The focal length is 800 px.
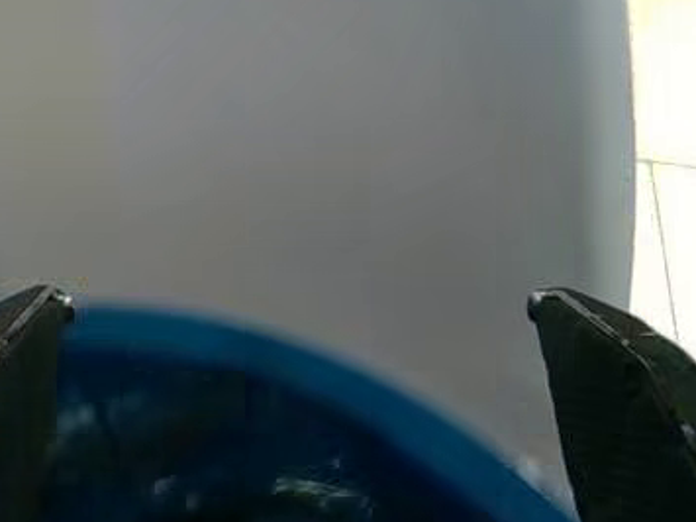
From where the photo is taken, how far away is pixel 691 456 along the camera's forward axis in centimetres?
8.0

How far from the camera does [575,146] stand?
0.266m

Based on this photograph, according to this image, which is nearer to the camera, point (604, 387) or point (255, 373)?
point (604, 387)

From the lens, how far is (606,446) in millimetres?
95

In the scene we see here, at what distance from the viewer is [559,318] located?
0.107 m

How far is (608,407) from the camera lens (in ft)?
0.313

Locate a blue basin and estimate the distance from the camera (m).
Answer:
(206, 352), 0.215 m

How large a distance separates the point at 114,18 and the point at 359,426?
0.471 ft

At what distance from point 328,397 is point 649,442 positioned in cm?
13.1

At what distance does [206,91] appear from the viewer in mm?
252

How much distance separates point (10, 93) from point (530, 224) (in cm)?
17.9

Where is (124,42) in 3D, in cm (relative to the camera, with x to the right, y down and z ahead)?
(-7.1, -6.9, 24.4)

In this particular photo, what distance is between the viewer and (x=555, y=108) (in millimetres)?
259

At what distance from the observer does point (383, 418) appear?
0.207 m

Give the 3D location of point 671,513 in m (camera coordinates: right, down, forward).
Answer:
(0.031, 0.024, 0.082)
